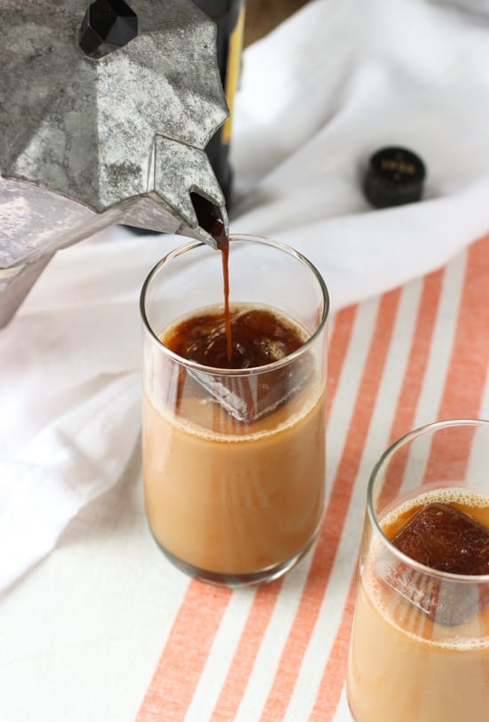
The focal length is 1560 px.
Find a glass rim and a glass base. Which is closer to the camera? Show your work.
Glass rim: at (237, 370), depth ≈ 54.1 cm
Glass base: at (231, 577), depth ≈ 61.4 cm
Compare the depths: 54.1 < 61.4
Answer: glass rim
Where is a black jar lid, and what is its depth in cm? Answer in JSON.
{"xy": [394, 177], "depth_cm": 76.4}
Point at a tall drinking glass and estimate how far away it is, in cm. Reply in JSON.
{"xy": [234, 409], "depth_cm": 55.9}
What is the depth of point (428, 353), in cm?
71.2
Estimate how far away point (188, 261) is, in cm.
59.6
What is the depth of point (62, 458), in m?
0.646
